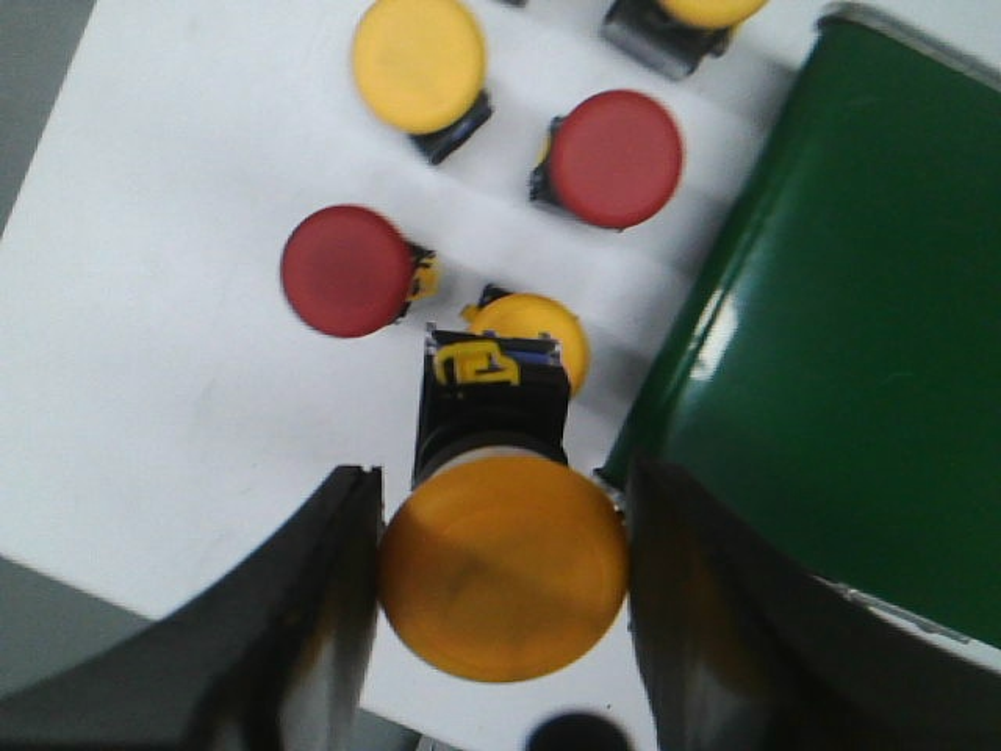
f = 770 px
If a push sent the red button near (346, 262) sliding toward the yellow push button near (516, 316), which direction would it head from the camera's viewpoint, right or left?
right
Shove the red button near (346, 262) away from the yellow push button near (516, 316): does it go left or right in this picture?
left
